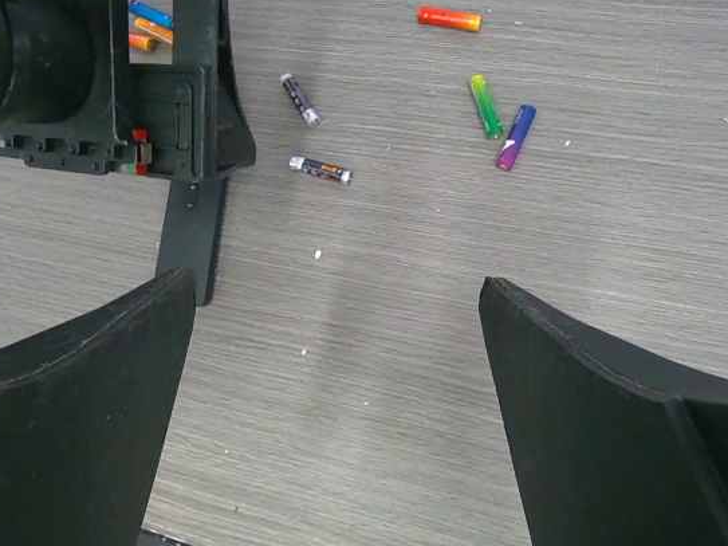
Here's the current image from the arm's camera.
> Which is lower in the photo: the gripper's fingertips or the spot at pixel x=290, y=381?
In the photo, the spot at pixel x=290, y=381 appears lower than the gripper's fingertips.
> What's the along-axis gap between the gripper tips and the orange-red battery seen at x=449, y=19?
It's 24.9cm.
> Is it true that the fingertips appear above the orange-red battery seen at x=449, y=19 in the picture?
No.
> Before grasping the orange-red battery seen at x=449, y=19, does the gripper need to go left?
no
